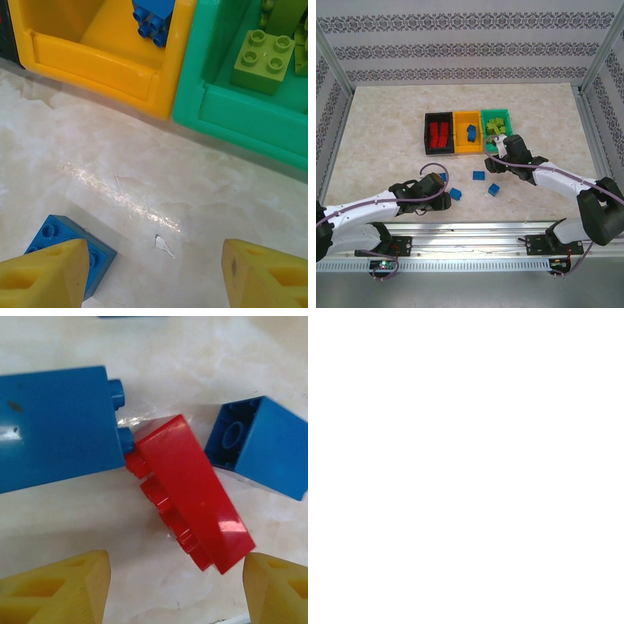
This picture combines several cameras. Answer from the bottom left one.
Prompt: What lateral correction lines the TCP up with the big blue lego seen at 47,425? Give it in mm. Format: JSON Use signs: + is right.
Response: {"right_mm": -37}

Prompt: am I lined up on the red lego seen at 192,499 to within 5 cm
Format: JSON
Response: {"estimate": true}

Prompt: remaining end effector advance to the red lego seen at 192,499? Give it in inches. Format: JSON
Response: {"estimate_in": 0.4}

